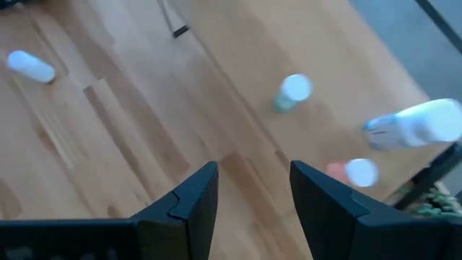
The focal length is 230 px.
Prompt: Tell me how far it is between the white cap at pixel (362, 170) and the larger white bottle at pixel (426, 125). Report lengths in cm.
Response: 6.7

